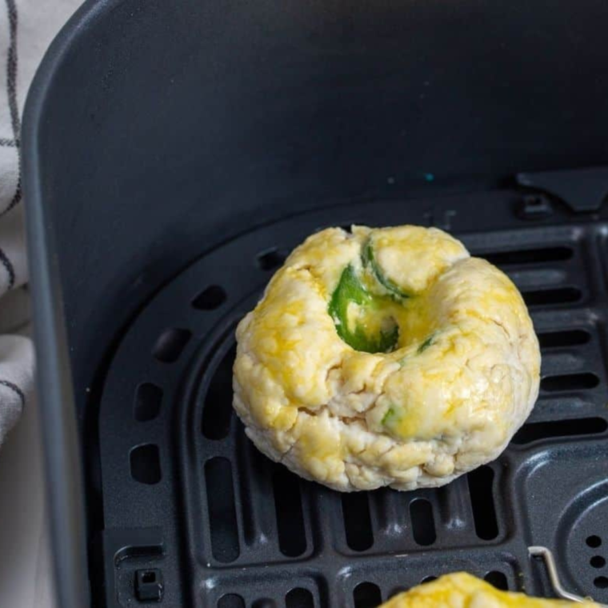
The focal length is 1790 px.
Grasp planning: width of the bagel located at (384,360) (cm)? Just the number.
9.3

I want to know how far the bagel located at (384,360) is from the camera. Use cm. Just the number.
54.5

